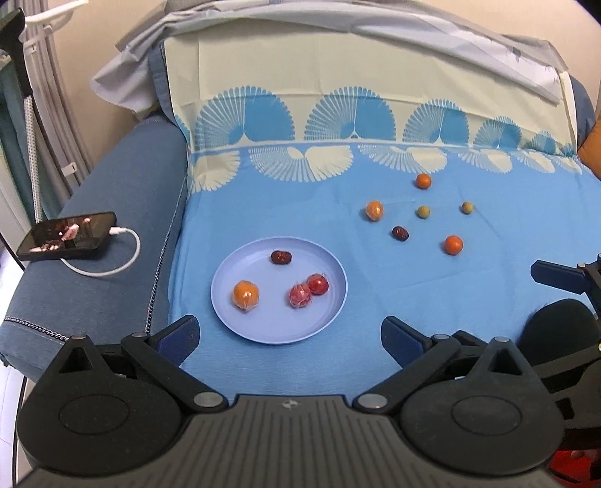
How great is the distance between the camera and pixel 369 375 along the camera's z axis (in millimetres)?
325

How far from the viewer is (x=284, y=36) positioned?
0.567 meters

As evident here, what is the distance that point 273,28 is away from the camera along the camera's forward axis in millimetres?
550

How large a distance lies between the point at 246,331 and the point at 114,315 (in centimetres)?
17.9

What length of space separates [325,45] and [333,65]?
0.061 m

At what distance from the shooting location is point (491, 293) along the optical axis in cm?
39.2

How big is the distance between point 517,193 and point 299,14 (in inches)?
29.96

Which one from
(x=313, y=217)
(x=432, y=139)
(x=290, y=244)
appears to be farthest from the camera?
(x=432, y=139)

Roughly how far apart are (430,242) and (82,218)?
58.7cm

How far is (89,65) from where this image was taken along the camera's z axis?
0.609 metres

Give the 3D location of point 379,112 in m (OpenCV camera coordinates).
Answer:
(0.252, -0.399, 0.713)

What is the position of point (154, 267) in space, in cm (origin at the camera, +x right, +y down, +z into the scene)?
(-21.4, 2.7, 39.5)

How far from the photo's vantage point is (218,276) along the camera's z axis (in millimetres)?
425

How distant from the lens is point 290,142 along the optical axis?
0.727 metres

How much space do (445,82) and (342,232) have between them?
639mm

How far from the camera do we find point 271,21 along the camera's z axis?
0.537 meters

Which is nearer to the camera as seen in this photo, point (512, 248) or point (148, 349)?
point (148, 349)

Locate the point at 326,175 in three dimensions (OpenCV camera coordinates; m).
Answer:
(0.084, -0.182, 0.664)

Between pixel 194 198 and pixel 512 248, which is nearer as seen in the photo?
pixel 512 248

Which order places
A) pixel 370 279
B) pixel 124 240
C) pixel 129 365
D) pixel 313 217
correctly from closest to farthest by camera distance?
1. pixel 129 365
2. pixel 124 240
3. pixel 370 279
4. pixel 313 217

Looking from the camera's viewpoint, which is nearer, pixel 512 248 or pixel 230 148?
pixel 512 248

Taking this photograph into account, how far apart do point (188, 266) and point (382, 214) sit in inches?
15.39

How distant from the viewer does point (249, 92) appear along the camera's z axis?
63.6 cm
